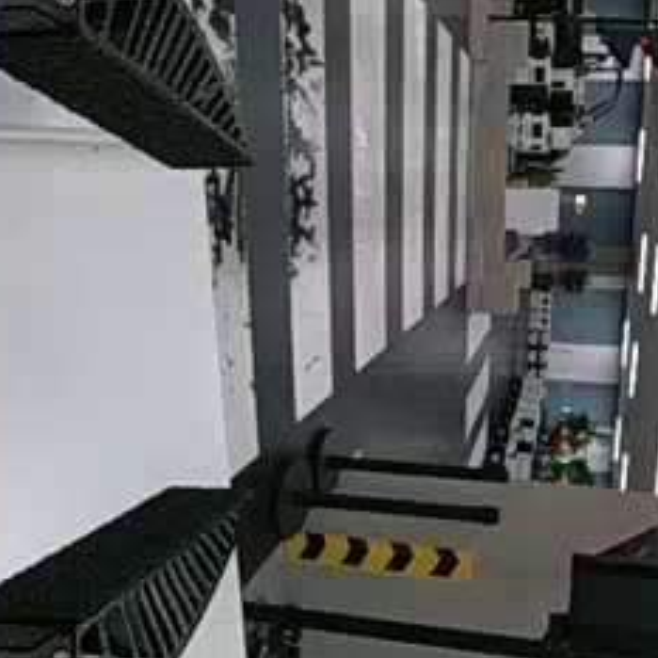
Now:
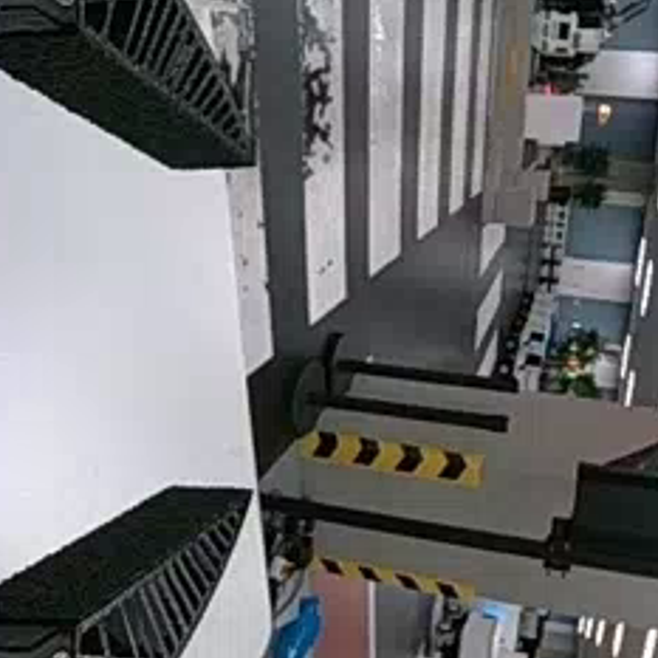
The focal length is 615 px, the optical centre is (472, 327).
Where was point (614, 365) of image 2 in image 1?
[606, 449]
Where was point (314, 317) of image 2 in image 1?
[301, 414]
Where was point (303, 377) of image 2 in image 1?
[288, 475]
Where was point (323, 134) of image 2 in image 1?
[308, 235]
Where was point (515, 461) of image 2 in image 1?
[508, 555]
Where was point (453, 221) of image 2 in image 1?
[438, 312]
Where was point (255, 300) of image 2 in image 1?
[240, 400]
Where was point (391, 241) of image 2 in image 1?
[377, 335]
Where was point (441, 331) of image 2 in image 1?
[430, 422]
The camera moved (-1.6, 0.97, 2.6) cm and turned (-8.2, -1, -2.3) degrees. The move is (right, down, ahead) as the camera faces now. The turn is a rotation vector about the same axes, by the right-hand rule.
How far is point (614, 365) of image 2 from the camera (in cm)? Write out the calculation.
Match in image 1: (606, 449)
Lens distortion: small
Without the rotation = (606, 449) rotated by (8.2, 1, 2.3) degrees = (612, 365)
Parallax in x = 612 - 614 = -2 px, too small to triangulate
Depth ≈ 1478.7 cm
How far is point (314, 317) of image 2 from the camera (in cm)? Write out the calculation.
Match in image 1: (301, 414)
Lens distortion: small
Without the rotation = (301, 414) rotated by (8.2, 1, 2.3) degrees = (312, 319)
Parallax in x = 312 - 314 = -2 px, too small to triangulate
Depth ≈ 268.6 cm
